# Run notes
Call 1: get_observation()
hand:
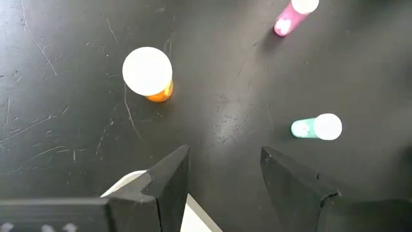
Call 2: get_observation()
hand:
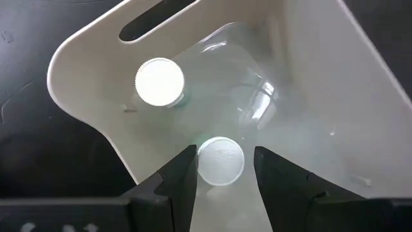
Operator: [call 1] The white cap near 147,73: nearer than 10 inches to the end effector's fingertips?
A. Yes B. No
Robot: A
